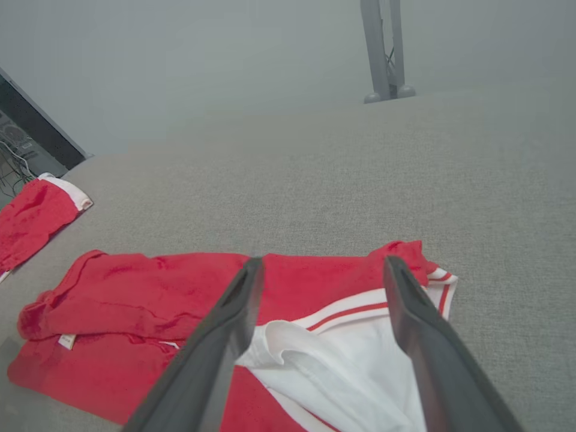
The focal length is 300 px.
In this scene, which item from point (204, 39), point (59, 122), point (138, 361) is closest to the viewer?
point (138, 361)

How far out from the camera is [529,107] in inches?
11.98

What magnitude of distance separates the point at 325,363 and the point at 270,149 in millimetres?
301

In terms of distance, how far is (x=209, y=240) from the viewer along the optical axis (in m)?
0.327

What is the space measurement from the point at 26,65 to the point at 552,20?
1225 mm

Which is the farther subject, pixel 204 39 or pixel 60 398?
pixel 204 39

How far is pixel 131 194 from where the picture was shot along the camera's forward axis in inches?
18.21

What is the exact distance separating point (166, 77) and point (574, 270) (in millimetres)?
877

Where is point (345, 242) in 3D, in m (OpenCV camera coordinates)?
(0.052, 0.024, 0.260)

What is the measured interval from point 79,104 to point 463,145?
102.5cm

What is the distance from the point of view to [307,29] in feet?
2.072

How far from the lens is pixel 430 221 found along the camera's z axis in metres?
0.244

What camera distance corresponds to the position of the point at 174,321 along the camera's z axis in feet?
0.830

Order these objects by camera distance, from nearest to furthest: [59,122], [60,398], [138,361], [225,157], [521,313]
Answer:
[521,313]
[138,361]
[60,398]
[225,157]
[59,122]

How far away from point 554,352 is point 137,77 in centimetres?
95.3

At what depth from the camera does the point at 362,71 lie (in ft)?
2.186

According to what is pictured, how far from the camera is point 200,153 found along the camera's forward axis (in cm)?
48.1

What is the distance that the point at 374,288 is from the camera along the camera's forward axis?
0.654 feet

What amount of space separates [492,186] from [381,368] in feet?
0.610

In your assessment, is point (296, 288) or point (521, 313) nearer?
point (521, 313)

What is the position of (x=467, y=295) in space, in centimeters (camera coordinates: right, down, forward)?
(12.7, 5.6, 19.3)

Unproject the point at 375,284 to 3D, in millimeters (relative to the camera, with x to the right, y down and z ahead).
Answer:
(62, 49, 202)

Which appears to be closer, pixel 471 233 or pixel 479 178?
pixel 471 233
